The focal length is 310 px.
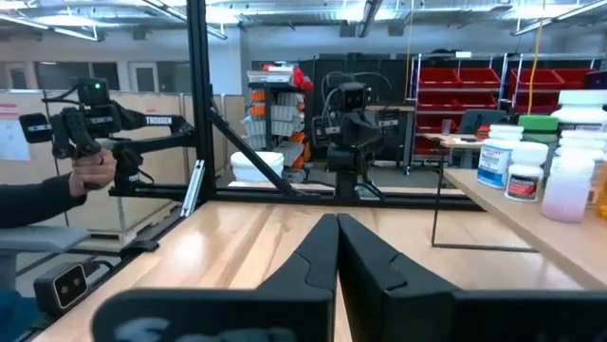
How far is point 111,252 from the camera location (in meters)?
2.246

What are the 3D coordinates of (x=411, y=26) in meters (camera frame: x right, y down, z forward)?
(1.567, -2.173, 4.510)

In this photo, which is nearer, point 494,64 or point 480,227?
point 480,227

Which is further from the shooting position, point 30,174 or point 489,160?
point 30,174

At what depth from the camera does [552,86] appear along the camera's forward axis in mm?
3762

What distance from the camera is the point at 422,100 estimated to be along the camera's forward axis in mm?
4007

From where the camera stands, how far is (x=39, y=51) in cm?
475.4

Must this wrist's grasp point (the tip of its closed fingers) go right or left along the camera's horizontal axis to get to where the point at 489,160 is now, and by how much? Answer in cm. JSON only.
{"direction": "right", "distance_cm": 24.1}

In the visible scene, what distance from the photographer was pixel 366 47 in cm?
477.1

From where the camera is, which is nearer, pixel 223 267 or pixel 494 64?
pixel 223 267

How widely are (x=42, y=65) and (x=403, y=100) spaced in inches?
218.07

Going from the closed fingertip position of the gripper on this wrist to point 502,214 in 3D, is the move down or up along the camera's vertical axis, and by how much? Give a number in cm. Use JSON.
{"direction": "down", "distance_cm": 2.5}

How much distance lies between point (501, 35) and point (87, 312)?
5.548 metres

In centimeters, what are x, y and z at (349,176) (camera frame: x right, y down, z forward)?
(11.0, 0.7, 76.2)

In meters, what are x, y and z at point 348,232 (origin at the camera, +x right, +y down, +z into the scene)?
(0.012, 0.017, 0.088)

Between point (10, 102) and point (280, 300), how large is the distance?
2.943 meters

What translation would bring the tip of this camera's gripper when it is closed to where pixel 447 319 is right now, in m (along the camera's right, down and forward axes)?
(0.007, -0.001, -0.072)

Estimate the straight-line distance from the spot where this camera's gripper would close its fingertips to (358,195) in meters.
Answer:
0.685

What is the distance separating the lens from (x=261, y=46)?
4934 millimetres

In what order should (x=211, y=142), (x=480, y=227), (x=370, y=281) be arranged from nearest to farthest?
(x=370, y=281), (x=480, y=227), (x=211, y=142)

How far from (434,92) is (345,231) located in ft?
14.361

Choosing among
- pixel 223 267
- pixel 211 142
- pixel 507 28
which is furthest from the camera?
pixel 507 28

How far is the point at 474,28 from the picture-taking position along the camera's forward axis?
14.598ft

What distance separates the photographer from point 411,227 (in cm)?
63.9

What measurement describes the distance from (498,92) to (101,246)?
4600mm

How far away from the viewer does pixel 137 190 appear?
2.717ft

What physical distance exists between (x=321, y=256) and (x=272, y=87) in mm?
2786
